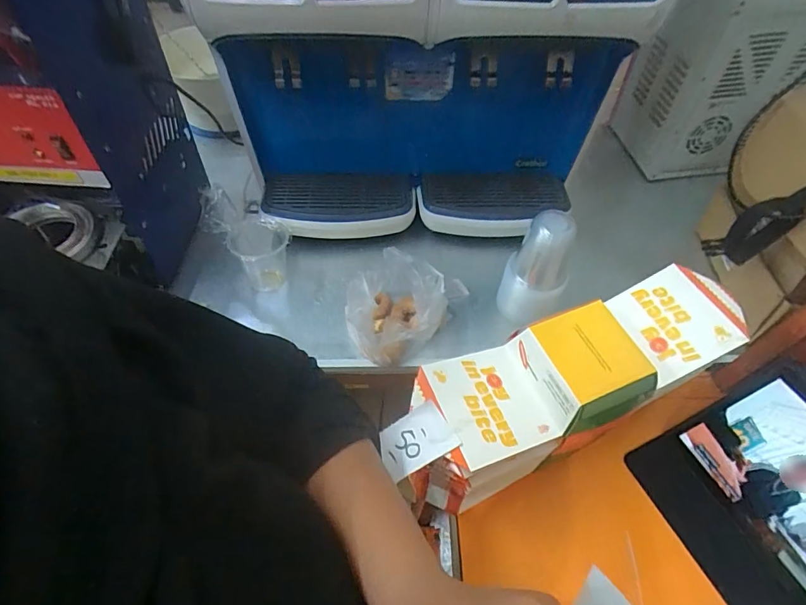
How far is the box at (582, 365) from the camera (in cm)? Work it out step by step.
Edges: (563, 312), (616, 419)
Real size ≈ 11.9 cm
Size in the image = √((616 - 563)² + (419 - 312)²) = 119 px
Focal length ≈ 440 px
Depth = focal length · real size / size in the image = 440 · 11.9 / 119 = 44.0 cm
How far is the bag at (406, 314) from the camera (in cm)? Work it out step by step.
Edges: (432, 265), (358, 352)
Real size ≈ 16.5 cm
Size in the image = √((432 - 358)² + (352 - 265)²) = 114 px
Depth = focal length · real size / size in the image = 440 · 16.5 / 114 = 63.7 cm
